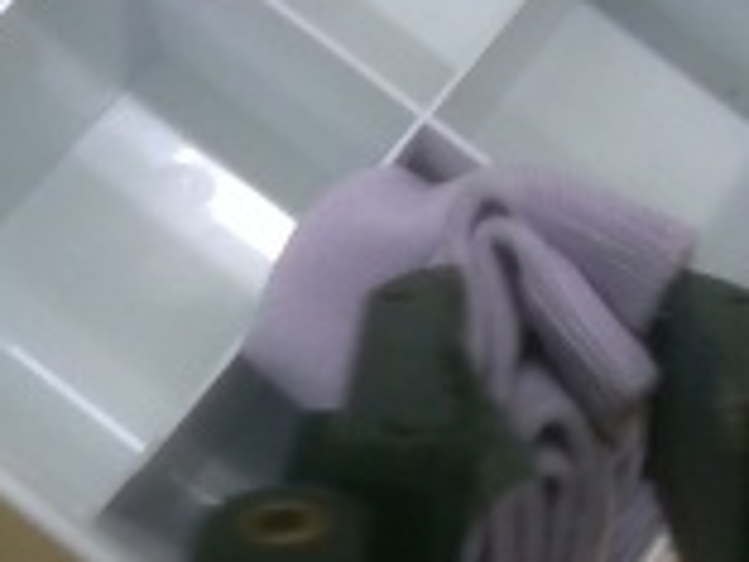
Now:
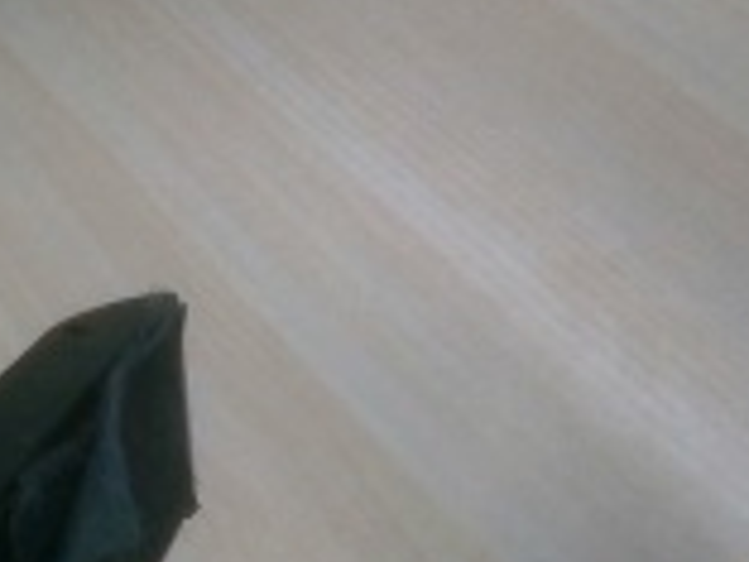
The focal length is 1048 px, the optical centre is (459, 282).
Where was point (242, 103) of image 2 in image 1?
out of view
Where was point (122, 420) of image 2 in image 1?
on the gripper
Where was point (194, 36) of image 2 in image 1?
out of view
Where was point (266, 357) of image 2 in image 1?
out of view
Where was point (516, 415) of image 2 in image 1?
out of view
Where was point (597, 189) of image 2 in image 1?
out of view
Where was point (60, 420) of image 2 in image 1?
on the gripper
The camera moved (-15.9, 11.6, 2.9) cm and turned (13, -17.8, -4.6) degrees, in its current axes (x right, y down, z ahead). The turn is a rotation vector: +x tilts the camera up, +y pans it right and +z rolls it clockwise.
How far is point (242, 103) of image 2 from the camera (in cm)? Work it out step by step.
Same point in image 1: out of view, so can't triangulate
Depth by eye ≈ 19.6 cm
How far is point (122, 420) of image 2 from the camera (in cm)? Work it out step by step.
Same point in image 1: it moves with the camera, so can't triangulate
Depth by eye ≈ 8.1 cm
